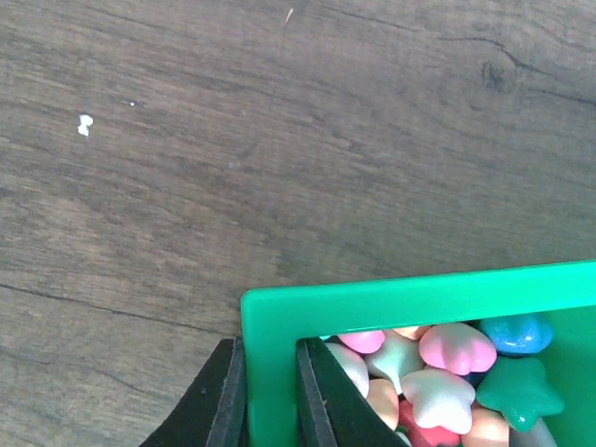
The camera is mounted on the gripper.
Q1. How wide is the candies from the gripper's point of view?
A1. 2.3 cm

Q2. Estimate depth: the candies.
A2. 14.1 cm

Q3. Distance, the green tray at (400, 297) to the candies at (431, 371)?
A3. 6.9 cm

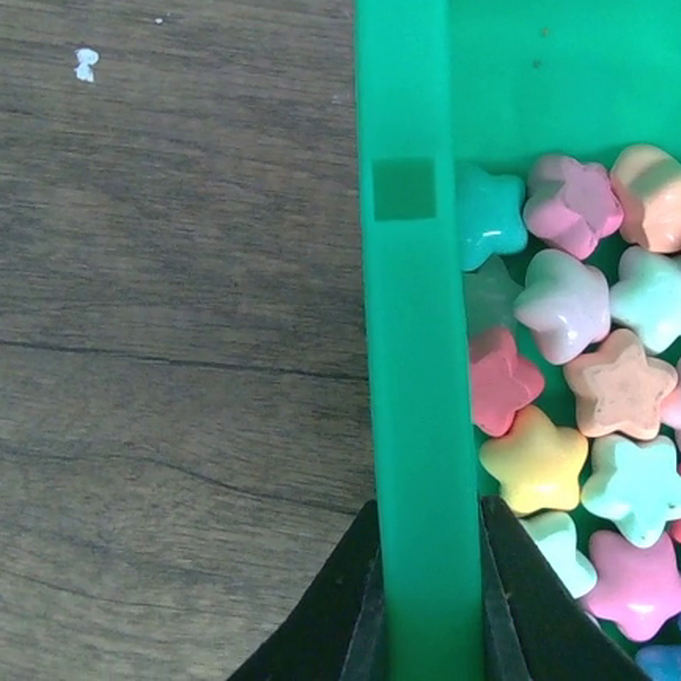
Q4. Estimate depth: the candies.
A4. 12.9 cm

Q5. Distance, the candies at (661, 398) to the green tray at (409, 115)?
A5. 8.9 cm

